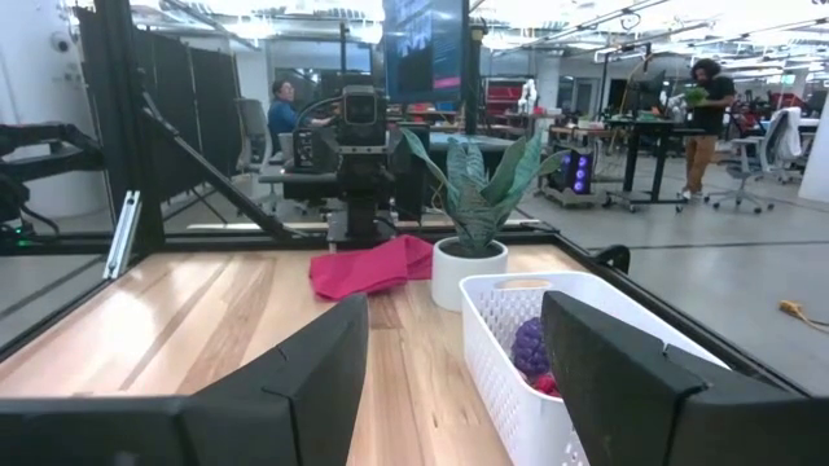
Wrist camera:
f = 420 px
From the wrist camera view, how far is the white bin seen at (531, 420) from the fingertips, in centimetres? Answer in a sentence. The gap between the jaw tips and the white bin seen at (531, 420) is about 19.3 cm.
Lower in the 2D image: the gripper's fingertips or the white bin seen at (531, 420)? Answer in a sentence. The white bin seen at (531, 420) is lower in the 2D image.
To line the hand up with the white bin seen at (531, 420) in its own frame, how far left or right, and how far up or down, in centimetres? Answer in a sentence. The sideways and vertical offset from the gripper's axis to the white bin seen at (531, 420) is 6.2 cm right and 14.6 cm down.
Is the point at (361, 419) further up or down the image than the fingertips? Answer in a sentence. The point at (361, 419) is further down in the image.
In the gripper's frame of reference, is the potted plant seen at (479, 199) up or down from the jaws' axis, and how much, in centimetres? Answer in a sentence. The up/down offset of the potted plant seen at (479, 199) from the tool axis, in the gripper's own frame, is 7.8 cm down.
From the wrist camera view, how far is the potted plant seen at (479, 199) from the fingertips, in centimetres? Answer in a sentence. The gap between the jaw tips and the potted plant seen at (479, 199) is about 39.2 cm.
